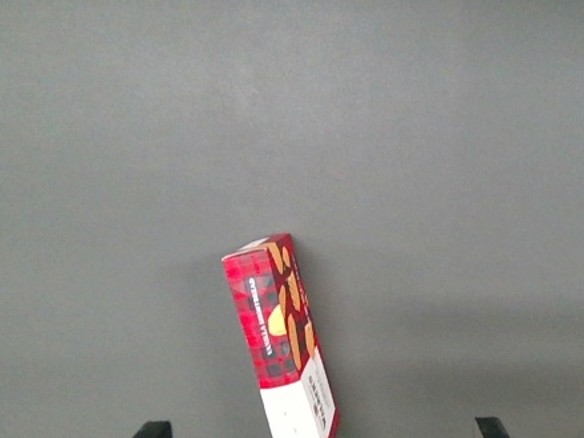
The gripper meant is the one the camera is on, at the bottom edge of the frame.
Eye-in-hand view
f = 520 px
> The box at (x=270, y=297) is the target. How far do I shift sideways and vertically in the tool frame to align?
62 mm to the left, then 29 mm down
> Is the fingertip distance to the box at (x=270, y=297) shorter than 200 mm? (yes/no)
no
